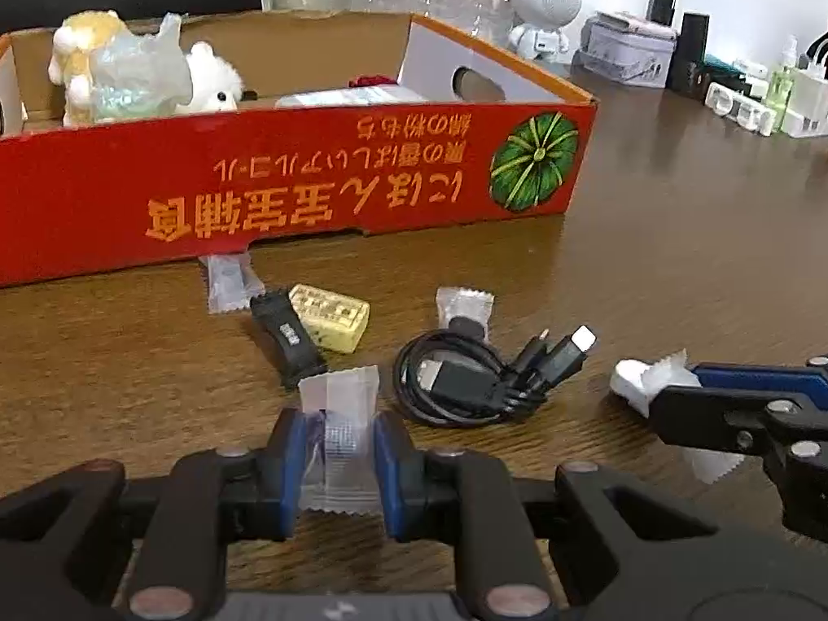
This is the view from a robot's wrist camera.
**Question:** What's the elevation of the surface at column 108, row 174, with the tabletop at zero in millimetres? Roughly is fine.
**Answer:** 51 mm.

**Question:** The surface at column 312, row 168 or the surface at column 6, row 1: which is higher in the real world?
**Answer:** The surface at column 6, row 1.

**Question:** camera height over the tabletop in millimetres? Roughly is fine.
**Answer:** 156 mm.

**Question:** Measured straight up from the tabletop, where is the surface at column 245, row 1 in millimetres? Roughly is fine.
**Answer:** 75 mm.

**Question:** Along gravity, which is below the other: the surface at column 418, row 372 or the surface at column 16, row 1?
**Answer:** The surface at column 418, row 372.

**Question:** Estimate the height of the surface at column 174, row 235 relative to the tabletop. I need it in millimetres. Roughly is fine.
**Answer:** 17 mm.

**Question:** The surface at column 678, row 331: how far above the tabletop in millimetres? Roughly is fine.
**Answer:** 0 mm.

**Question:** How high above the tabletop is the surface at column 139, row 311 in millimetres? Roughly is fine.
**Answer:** 0 mm.

